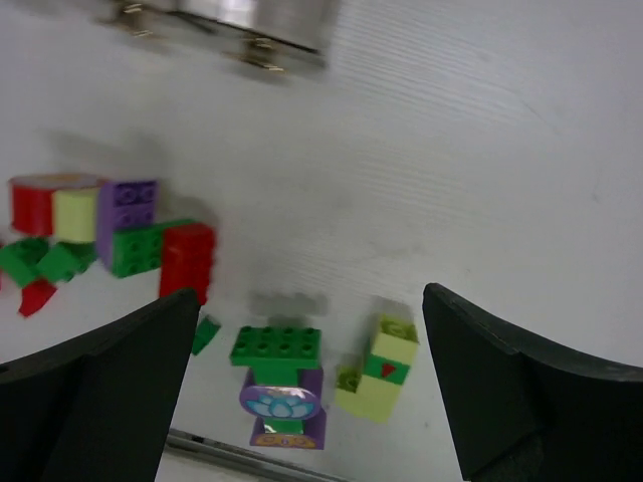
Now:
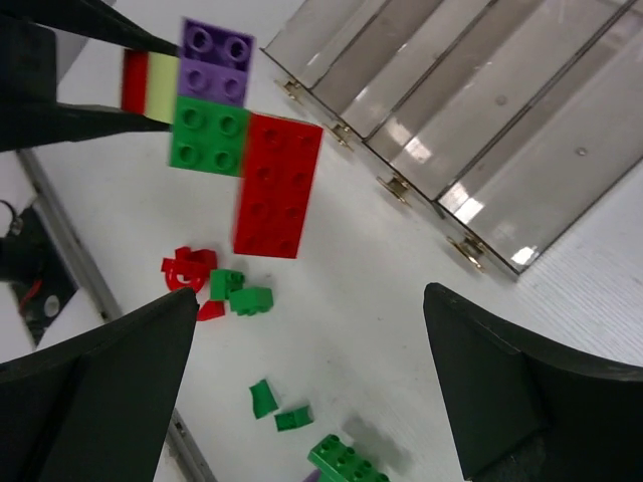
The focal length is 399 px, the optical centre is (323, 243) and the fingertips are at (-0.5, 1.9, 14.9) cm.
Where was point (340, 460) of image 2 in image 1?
[261, 346]
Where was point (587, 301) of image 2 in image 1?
[403, 48]
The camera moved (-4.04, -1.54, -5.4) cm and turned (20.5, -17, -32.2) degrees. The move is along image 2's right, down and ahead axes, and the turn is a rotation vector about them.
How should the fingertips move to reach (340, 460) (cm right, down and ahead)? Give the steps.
In image 1: (261, 346)
Lens distortion: small
With the camera's turn undone = (261, 346) rotated by (-20.5, 17, 32.2) degrees = (280, 484)
Parallax in x = 280 − 340 = -60 px
Pixels from centre = 280 − 323 = -43 px
Depth = (focal length × move right − pixels from centre × move ahead) ÷ parallax = (399 × (-4.04) − (-43) × (-5.4)) ÷ (-60) = (-1611.96 − 232.2) ÷ (-60) = -1844.16 ÷ (-60) = 30.7 cm
Right of the camera ≈ 1.3 cm
Down from the camera ≈ 16.9 cm
From the fingertips = (right, down, depth) − fingertips = (1.3, 16.9, 30.7) − (-0.5, 1.9, 14.9) = (1.8, 15.0, 15.8) cm
If I closed now, would that point be between the fingertips? no
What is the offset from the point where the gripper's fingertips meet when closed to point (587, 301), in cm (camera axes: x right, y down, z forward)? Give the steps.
In image 1: (403, 48)
Lens distortion: small, but the point shifts too little to triangulate reliably
Depth ≈ 29.4 cm
Right of the camera ≈ 19.7 cm
Down from the camera ≈ 4.3 cm
From the fingertips = (right, down, depth) − fingertips = (19.7, 4.3, 29.4) − (-0.5, 1.9, 14.9) = (20.2, 2.4, 14.5) cm
If I closed now, would that point be between the fingertips? no
